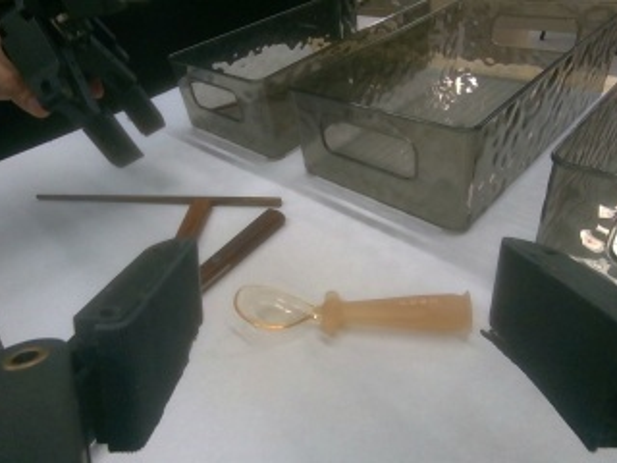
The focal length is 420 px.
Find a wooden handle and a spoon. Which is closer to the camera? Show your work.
Wooden handle: at (436, 313), depth ≈ 22.1 cm
Spoon: at (272, 309), depth ≈ 25.5 cm
Comparison: 22.1 < 25.5
Closer to the camera: wooden handle
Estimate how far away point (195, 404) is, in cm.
21.5
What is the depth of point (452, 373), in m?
0.206
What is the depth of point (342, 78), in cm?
35.3
